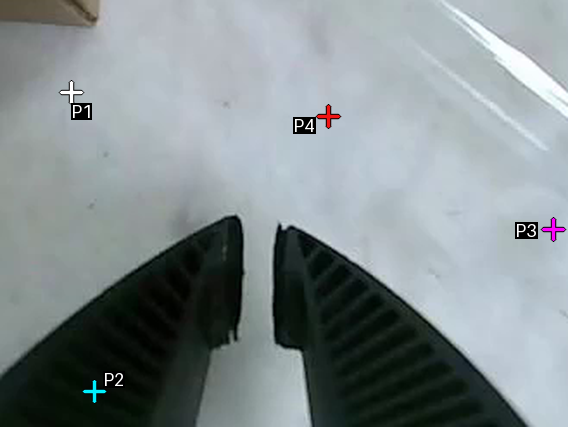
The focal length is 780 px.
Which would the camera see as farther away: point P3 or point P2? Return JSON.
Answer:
{"result": "point P3"}
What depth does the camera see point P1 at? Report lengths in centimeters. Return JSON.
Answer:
{"result_cm": 15.6}
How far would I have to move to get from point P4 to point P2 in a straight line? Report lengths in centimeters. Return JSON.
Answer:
{"result_cm": 7.8}
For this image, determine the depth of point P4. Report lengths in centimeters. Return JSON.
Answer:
{"result_cm": 15.7}
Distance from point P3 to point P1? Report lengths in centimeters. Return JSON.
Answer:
{"result_cm": 10.1}
